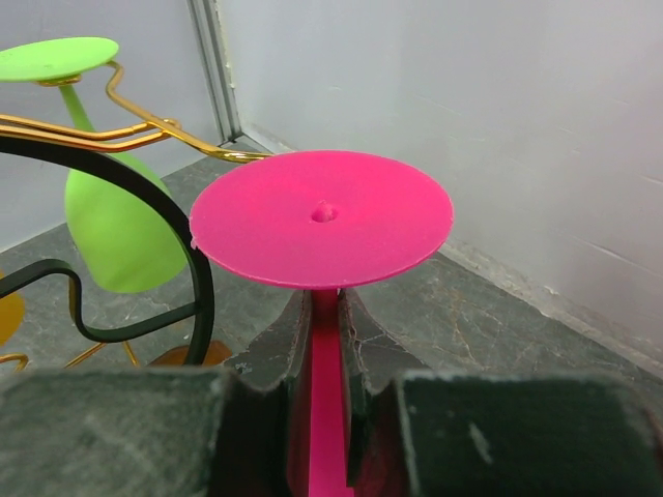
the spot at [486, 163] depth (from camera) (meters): 0.37
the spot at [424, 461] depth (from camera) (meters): 0.03
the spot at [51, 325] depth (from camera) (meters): 0.41
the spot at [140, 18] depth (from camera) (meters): 0.55
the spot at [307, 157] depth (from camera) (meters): 0.14
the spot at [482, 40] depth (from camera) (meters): 0.32
